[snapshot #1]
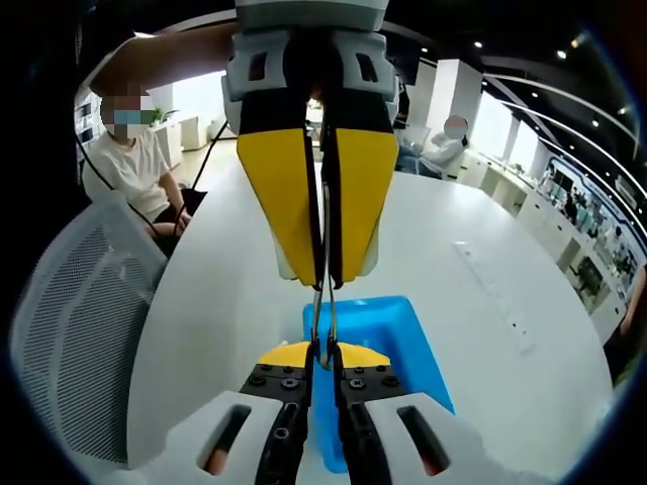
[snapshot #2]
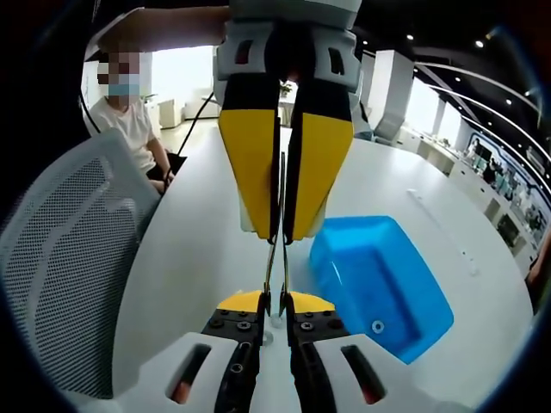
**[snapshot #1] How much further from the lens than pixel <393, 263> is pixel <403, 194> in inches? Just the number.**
9.9

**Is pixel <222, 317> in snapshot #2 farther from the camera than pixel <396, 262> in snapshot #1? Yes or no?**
no

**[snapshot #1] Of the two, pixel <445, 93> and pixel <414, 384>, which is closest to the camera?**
pixel <414, 384>

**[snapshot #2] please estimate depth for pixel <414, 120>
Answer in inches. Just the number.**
120.1

